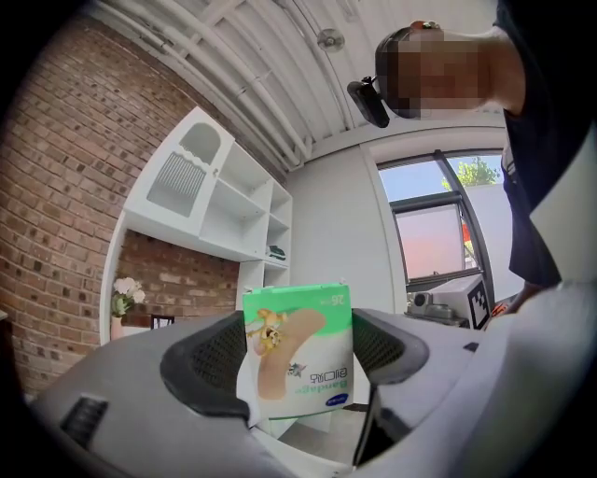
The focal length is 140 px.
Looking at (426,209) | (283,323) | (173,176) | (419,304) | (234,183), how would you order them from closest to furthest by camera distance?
(283,323), (419,304), (173,176), (234,183), (426,209)

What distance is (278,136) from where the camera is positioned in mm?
1323

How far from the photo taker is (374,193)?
1279 millimetres

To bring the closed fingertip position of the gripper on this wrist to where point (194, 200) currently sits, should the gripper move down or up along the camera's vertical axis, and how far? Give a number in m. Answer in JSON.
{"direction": "up", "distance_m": 0.221}

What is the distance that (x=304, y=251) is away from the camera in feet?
4.612

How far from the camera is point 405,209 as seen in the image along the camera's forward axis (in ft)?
4.449

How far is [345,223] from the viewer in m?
1.313

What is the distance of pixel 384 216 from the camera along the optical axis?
1.163 meters

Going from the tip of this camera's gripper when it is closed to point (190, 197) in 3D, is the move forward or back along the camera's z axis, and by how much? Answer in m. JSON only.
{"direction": "forward", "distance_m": 0.396}

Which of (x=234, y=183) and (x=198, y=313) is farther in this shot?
(x=234, y=183)

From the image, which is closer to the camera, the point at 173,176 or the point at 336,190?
the point at 173,176

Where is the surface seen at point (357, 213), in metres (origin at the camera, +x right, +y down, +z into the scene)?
(0.559, -0.245, 1.293)

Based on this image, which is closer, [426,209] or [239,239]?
[239,239]

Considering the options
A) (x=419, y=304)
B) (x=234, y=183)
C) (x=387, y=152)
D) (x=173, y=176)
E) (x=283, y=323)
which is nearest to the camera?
(x=283, y=323)

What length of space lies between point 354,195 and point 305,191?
601mm

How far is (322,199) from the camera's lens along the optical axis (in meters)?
1.537

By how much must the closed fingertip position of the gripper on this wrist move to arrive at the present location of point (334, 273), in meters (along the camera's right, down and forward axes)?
(0.295, 0.250, 1.089)

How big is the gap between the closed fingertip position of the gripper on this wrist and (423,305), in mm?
164

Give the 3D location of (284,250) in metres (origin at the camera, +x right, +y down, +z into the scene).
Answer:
(-0.133, 0.101, 1.163)

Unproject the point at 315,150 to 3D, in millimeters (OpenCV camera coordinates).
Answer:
(221, -1231, 1776)

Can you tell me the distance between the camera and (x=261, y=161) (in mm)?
1545

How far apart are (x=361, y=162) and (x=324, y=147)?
0.599 metres

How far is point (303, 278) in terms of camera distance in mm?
1305

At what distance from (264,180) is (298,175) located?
0.891 m

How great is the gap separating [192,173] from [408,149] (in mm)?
2260

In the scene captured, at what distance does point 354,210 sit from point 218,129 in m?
1.274

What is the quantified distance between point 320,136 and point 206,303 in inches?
90.84
